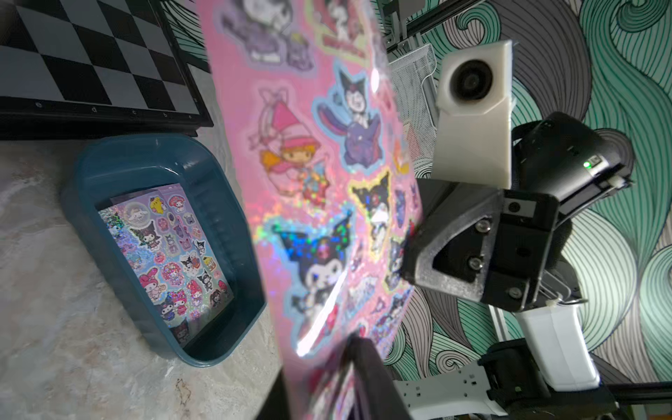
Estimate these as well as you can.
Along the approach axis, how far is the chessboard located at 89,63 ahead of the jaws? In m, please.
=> 0.225 m
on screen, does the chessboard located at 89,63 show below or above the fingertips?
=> above
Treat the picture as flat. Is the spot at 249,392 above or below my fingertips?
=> below
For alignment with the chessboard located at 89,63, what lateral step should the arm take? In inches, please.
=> 10.0 in left
